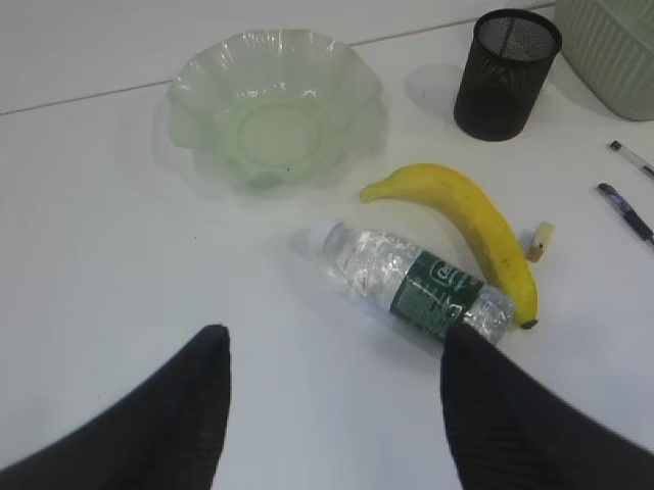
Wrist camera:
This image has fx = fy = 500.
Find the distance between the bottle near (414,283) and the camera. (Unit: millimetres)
Approximately 392 mm.
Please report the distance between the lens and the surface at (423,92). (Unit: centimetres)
About 59 cm from the camera.
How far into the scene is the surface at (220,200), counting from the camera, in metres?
Maybe 0.50 m.
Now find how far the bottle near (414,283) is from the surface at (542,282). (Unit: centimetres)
~14 cm
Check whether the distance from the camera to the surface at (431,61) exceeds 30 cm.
Yes
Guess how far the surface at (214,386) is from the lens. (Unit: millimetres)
The surface at (214,386) sits about 104 mm away.
